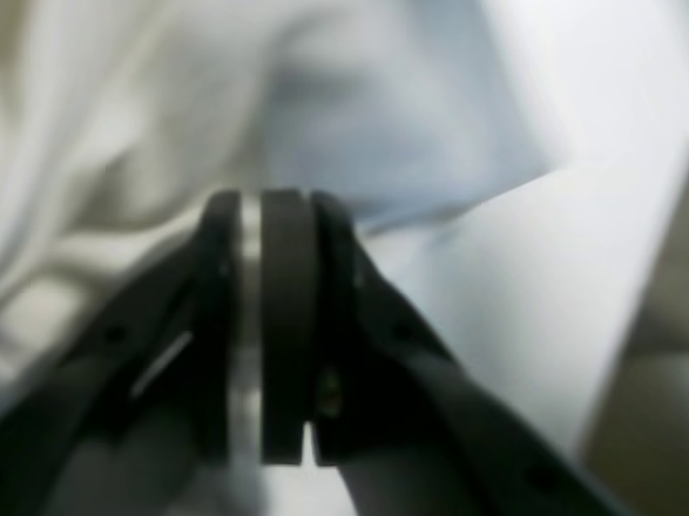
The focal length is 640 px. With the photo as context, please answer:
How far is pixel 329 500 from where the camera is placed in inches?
5.80

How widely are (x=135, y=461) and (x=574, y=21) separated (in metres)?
0.296

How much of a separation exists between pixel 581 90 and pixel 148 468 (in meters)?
0.273

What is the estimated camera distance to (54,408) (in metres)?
0.066

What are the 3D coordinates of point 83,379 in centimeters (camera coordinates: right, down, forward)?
(-3.1, 1.4, 7.1)

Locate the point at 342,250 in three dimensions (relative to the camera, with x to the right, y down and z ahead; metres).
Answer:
(-0.001, -0.001, 0.100)

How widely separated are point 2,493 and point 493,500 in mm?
46

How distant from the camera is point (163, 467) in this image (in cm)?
8.7

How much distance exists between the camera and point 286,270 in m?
0.097

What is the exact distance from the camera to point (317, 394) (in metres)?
0.099

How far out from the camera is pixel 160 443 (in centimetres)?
8.4

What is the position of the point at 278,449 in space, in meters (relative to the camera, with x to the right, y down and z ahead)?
(-0.011, 0.030, 0.099)

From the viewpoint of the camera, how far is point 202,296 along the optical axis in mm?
89

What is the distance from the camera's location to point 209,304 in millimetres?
90

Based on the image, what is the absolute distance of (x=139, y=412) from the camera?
0.076 meters
